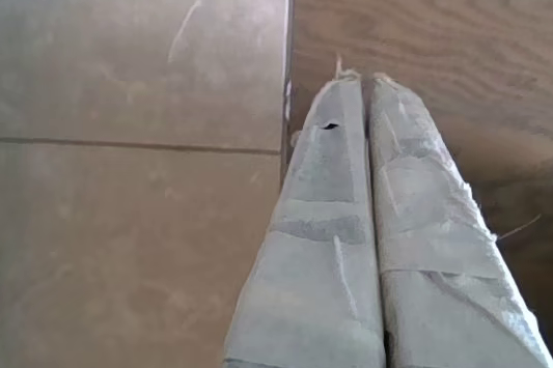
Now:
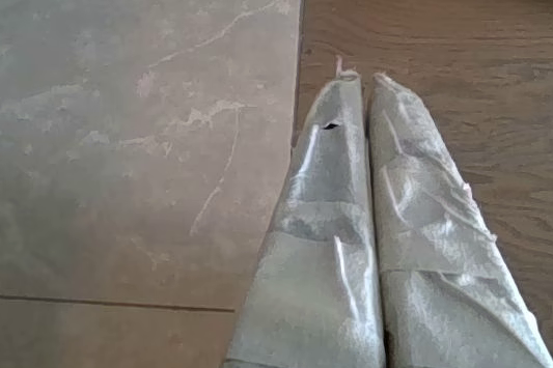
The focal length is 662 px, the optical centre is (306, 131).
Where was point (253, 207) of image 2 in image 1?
[244, 25]
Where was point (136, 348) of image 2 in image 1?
[117, 193]
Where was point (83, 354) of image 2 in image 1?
[59, 198]
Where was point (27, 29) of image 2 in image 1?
out of view
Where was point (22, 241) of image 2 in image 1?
out of view
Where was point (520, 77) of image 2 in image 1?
out of view
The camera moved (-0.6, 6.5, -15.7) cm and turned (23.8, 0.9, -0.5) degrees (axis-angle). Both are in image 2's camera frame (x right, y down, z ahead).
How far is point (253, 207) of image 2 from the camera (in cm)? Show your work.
In image 1: (244, 25)
Lens distortion: small
Corrected for the turn = (244, 25) rotated by (-23.8, -0.9, 0.5) degrees = (232, 304)
Parallax in y = 304 − 207 = 97 px
Pixels from centre = 304 − 131 = 173 px
Depth = (focal length × move down − pixels from centre × move ahead) ÷ parallax = (662 × 6.5 − 173 × (-15.7)) ÷ 97 = (4303 − (-2716.1)) ÷ 97 = 7019.1 ÷ 97 = 72.4 cm
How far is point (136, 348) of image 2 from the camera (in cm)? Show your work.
In image 1: (117, 193)
Lens distortion: small
Corrected for the turn = (117, 193) rotated by (-23.8, -0.9, 0.5) degrees = (76, 499)
Parallax in y = 499 − 348 = 151 px
Pixels from centre = 499 − 131 = 368 px
Depth = (focal length × move down − pixels from centre × move ahead) ÷ parallax = (662 × 6.5 − 368 × (-15.7)) ÷ 151 = (4303 − (-5777.6)) ÷ 151 = 10080.6 ÷ 151 = 66.8 cm
